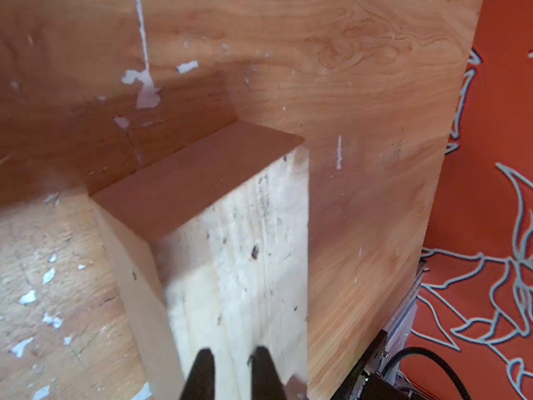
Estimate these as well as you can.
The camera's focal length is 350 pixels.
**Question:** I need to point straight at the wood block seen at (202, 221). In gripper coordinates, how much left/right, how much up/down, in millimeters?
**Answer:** 10 mm to the left / 27 mm up

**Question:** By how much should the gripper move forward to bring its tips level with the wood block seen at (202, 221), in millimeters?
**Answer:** 26 mm

